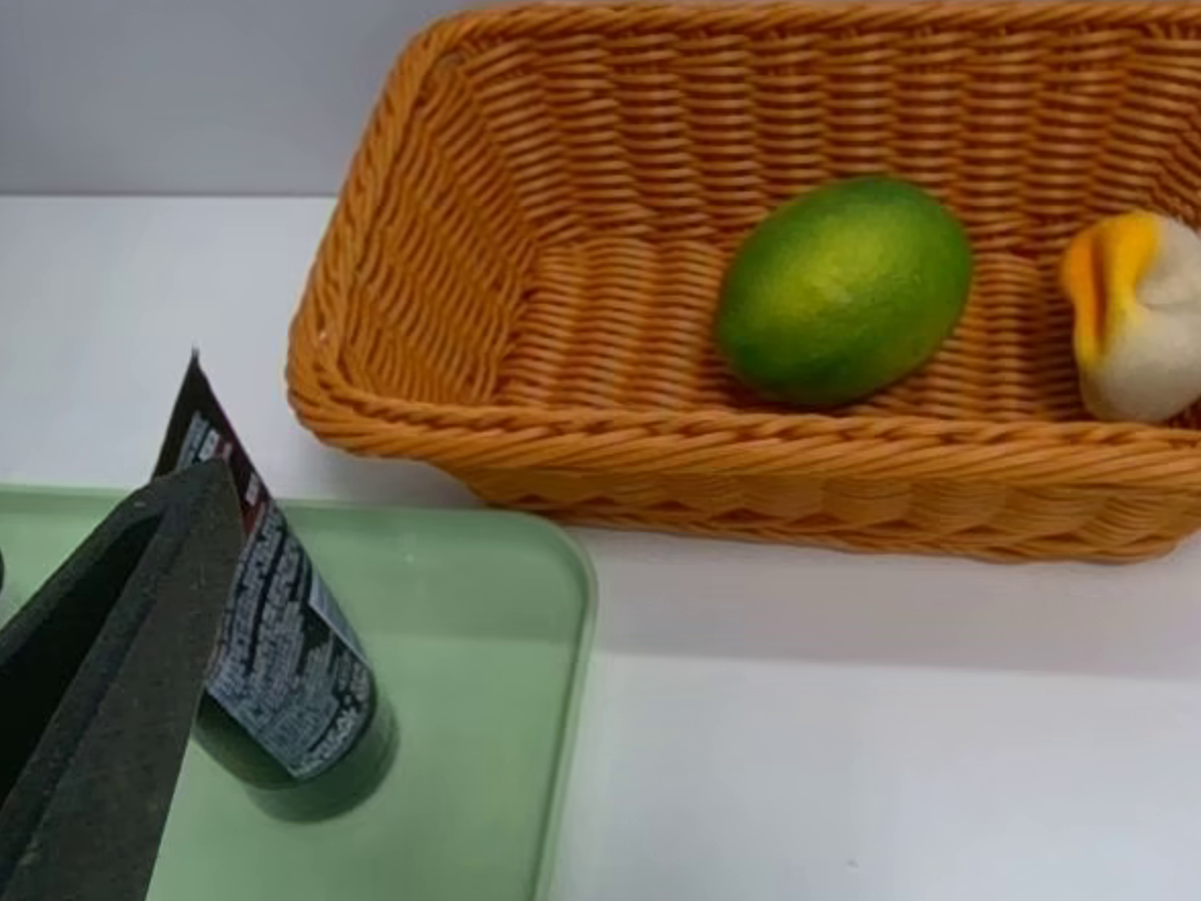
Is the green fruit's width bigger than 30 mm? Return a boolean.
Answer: true
